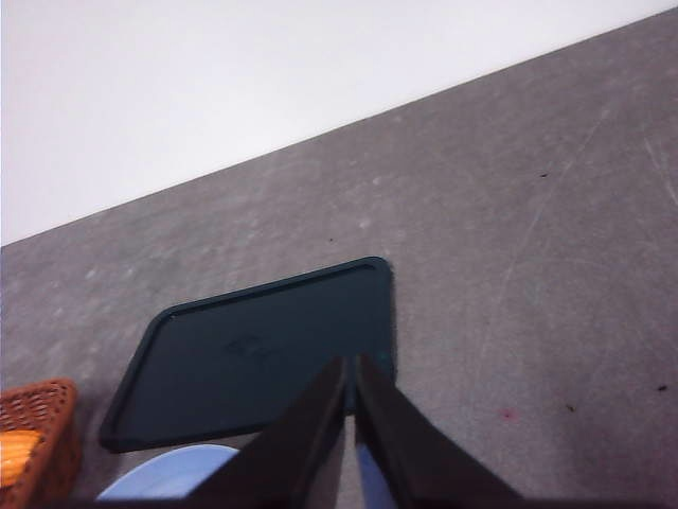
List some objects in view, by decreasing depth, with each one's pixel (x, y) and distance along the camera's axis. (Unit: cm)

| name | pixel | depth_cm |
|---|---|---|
| black tray | [230, 364] | 42.2 |
| brown basket | [47, 407] | 40.9 |
| orange object | [16, 446] | 38.2 |
| blue object | [172, 474] | 34.9 |

